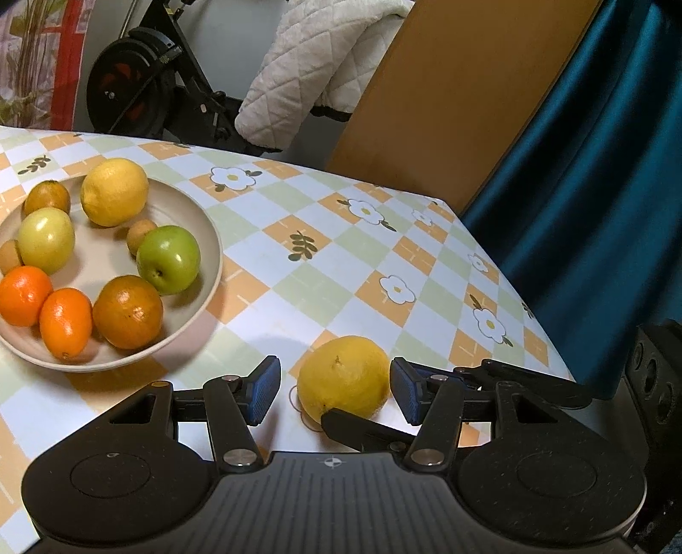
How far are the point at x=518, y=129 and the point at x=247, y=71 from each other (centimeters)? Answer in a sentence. The segment joining the point at x=518, y=129 and the point at x=247, y=71 has a length of 102.9 cm.
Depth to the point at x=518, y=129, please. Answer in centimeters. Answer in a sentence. The depth of the point at x=518, y=129 is 50.8 cm.
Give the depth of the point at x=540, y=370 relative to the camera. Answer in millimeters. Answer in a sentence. The point at x=540, y=370 is at a depth of 347 mm.
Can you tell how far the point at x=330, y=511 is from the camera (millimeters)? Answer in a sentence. In this image, the depth of the point at x=330, y=511 is roughly 43 mm.
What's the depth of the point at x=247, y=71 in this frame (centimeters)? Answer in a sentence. The estimated depth of the point at x=247, y=71 from the camera is 101.5 cm.
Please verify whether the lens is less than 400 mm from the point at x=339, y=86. No.
